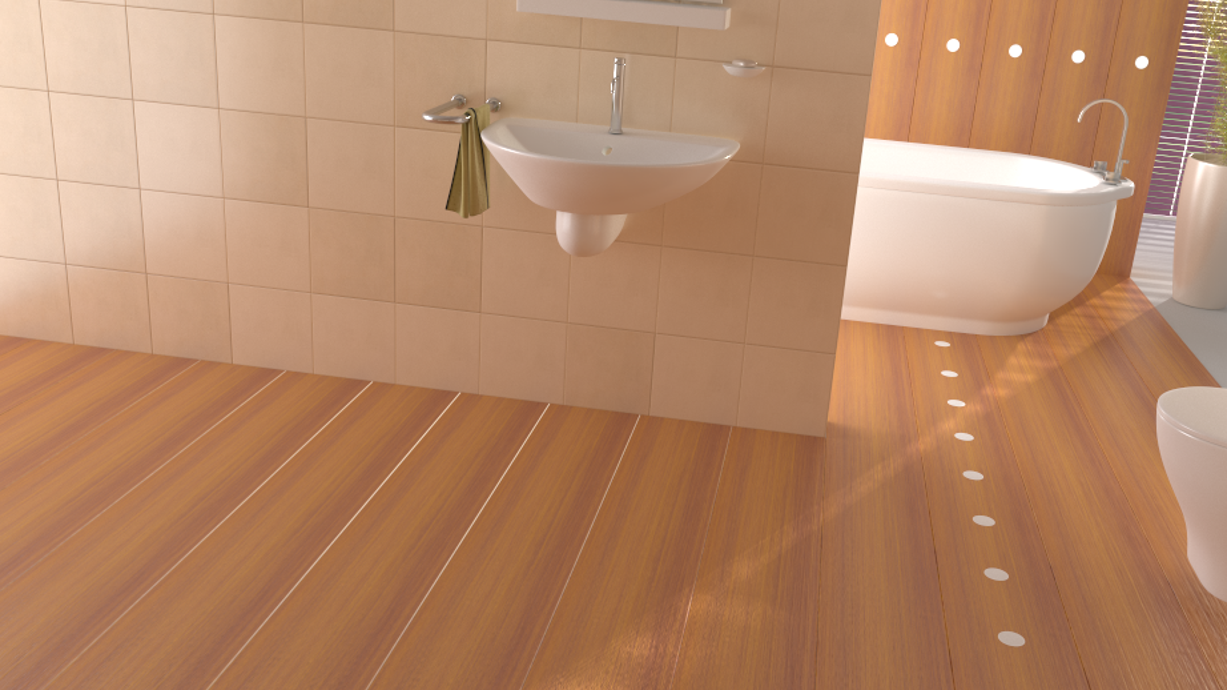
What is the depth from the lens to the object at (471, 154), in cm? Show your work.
Edges: (486, 103), (464, 218)
True size parallel to the image plane ≈ 31.9 cm
Size in the image = sqrt((486 - 464)^2 + (218 - 103)^2) = 117 px
Focal length ≈ 1180 px
Depth = focal length * true size / size in the image = 1180 * 31.9 / 117 = 321.7 cm
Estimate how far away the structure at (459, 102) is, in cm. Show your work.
Edges: (422, 118), (501, 101)
True size parallel to the image plane ≈ 21.6 cm
Size in the image = sqrt((501 - 422)^2 + (118 - 101)^2) = 81 px
Depth = focal length * true size / size in the image = 1180 * 21.6 / 81 = 314.7 cm
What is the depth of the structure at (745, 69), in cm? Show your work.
Edges: (723, 69), (764, 69)
True size parallel to the image plane ≈ 10.9 cm
Size in the image = 764 - 723 = 41 px
Depth = focal length * true size / size in the image = 1180 * 10.9 / 41 = 313.7 cm
